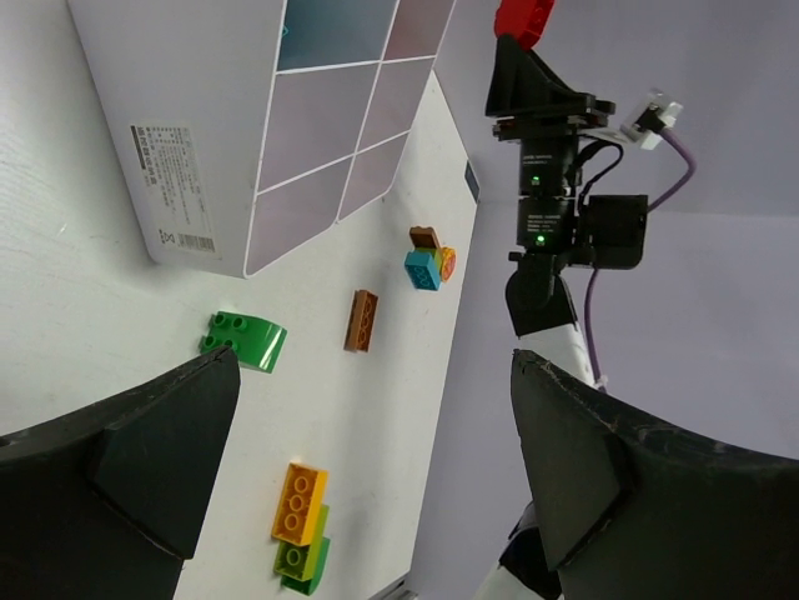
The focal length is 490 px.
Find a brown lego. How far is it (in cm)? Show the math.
Position in the image: (365, 303)
Opposite edges: (356, 350), (367, 291)
Size in pixels = √((367 - 356)² + (350 - 291)²) = 60 px
Real size ≈ 6.3 cm
Depth = focal length × real size / size in pixels = 490 × 6.3 / 60 = 51.5 cm
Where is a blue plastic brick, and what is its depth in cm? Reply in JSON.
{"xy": [420, 263], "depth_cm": 63.1}
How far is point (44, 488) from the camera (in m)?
0.067
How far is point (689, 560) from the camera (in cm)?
6.2
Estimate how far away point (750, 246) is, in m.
0.813
